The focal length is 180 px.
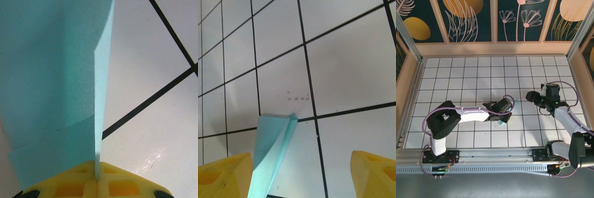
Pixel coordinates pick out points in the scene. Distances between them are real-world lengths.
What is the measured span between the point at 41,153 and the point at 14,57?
0.184 ft

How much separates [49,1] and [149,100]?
0.284ft

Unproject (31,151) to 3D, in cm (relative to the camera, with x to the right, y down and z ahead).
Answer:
(-3.8, 2.9, 10.0)

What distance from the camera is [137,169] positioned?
115 millimetres

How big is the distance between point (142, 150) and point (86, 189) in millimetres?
62

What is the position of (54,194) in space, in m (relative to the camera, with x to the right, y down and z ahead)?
(-0.016, 0.034, 0.063)

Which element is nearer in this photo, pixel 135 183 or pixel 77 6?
pixel 135 183

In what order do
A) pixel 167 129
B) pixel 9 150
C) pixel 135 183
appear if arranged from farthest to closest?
pixel 167 129, pixel 9 150, pixel 135 183

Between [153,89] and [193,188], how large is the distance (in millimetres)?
72

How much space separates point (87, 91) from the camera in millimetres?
110

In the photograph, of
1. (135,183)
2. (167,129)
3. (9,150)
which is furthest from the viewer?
(167,129)

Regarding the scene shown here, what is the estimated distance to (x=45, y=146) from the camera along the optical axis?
10.2 cm

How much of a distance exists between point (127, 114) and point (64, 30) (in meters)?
0.064

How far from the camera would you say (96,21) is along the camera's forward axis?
11.6 cm

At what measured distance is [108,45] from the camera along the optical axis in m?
0.122

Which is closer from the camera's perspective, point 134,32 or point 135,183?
point 135,183

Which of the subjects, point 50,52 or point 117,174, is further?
point 50,52

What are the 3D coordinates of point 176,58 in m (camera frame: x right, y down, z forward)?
(0.054, -0.028, 0.129)

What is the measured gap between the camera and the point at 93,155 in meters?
0.109

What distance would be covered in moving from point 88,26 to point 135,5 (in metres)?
0.038

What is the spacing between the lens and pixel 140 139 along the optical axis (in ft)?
0.386

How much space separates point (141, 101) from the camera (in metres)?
0.120

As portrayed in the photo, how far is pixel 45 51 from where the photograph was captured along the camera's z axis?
105 mm
